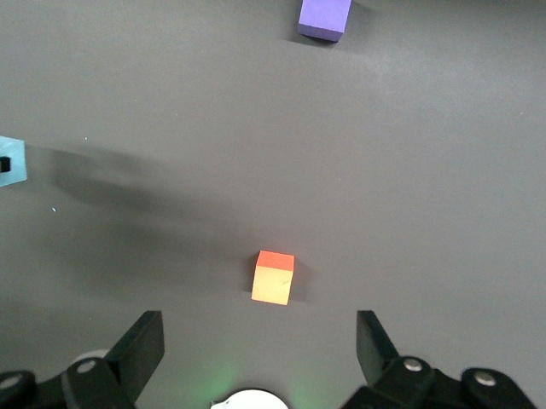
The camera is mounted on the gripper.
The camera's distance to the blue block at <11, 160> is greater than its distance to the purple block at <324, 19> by 106 millimeters.
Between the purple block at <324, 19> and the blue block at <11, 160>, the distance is 531 millimeters.
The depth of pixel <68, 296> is 631 millimeters.
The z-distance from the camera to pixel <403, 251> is 560 millimeters.
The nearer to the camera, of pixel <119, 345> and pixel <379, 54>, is pixel <119, 345>.
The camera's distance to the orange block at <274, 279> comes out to 526 millimeters.
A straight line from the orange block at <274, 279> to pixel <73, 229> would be 378 millimeters long.
